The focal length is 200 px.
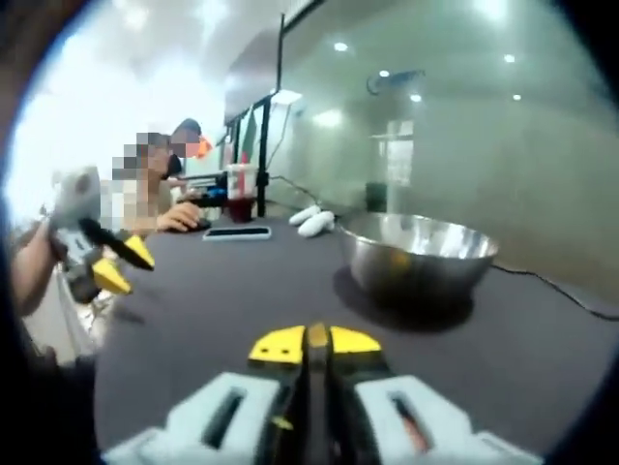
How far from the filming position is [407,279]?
15.1cm

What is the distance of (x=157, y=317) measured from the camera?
0.158 m

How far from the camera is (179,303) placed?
7.52 inches

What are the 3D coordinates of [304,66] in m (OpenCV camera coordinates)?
(-0.079, -0.984, 0.889)

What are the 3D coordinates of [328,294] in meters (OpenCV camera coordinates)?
(0.013, 0.074, 0.247)

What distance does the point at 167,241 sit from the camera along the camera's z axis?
401mm

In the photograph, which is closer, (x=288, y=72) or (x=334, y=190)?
(x=334, y=190)

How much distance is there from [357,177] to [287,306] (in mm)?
654

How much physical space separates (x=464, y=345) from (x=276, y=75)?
2.532 feet

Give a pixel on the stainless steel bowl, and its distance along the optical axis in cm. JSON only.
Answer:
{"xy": [418, 256], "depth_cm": 13.6}

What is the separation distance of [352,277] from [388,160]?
498 millimetres

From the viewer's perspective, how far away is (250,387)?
0.051 m

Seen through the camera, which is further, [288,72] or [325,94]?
[288,72]

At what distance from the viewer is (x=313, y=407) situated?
9.9 cm

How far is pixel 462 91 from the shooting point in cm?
34.4

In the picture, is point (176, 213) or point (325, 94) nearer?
point (176, 213)

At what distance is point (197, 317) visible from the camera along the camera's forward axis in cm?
17.6

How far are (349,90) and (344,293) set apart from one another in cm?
80.9
